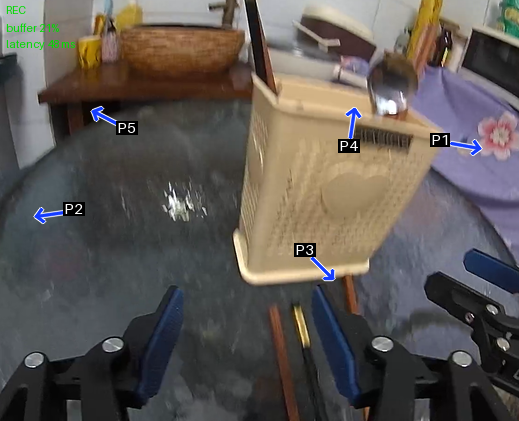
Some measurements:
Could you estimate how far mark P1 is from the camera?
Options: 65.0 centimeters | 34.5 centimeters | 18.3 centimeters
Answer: 65.0 centimeters
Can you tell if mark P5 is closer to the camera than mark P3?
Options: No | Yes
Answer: No
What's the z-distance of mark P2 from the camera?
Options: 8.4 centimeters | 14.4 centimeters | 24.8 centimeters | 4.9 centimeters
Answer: 24.8 centimeters
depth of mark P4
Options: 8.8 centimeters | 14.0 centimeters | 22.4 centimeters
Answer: 22.4 centimeters
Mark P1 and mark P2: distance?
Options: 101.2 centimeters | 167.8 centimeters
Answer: 101.2 centimeters
